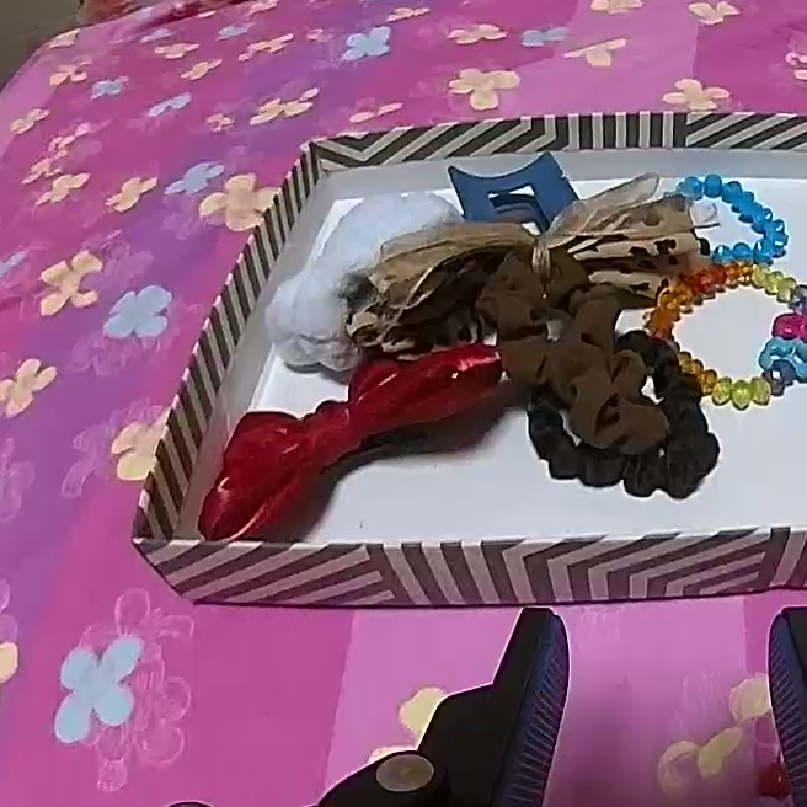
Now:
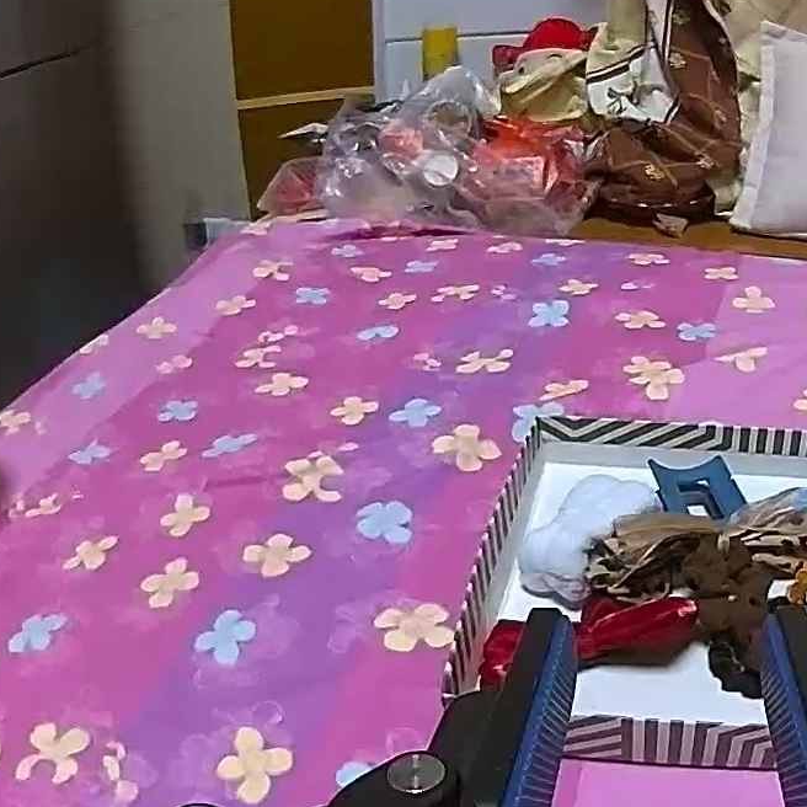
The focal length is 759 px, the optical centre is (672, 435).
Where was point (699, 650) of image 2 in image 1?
[516, 420]
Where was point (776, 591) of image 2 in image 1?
[627, 323]
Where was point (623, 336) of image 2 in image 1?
[453, 53]
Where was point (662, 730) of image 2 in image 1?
[431, 558]
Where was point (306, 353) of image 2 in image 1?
[93, 149]
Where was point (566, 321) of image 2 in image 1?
[386, 49]
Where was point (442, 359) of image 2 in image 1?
[236, 115]
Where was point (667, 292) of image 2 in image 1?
[513, 3]
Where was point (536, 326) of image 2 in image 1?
[351, 59]
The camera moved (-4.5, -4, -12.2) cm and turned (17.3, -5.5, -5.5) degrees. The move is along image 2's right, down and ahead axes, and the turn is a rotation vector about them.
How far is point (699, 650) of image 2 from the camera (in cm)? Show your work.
In image 1: (516, 420)
Lens distortion: small
With the camera's turn undone = (516, 420) rotated by (-17.3, 5.5, 5.5) degrees = (578, 641)
Disparity in x = 578 − 699 = -121 px
Pixels from centre = 578 − 672 = -94 px
Depth = (focal length × move right − pixels from centre × move ahead) / disparity = (759 × (-4.5) − (-94) × (-12.2)) / (-121) = (-3415.5 − 1146.8) / (-121) = -4562.3 / (-121) = 37.7 cm
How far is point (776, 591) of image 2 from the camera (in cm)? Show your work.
In image 1: (627, 323)
Lens distortion: small
With the camera's turn undone = (627, 323) rotated by (-17.3, 5.5, 5.5) degrees = (700, 553)
Disparity in x = 700 − 776 = -76 px
Pixels from centre = 700 − 672 = 28 px
Depth = (focal length × move right − pixels from centre × move ahead) / disparity = (759 × (-4.5) − 28 × (-12.2)) / (-76) = (-3415.5 − (-341.6)) / (-76) = -3073.9 / (-76) = 40.4 cm
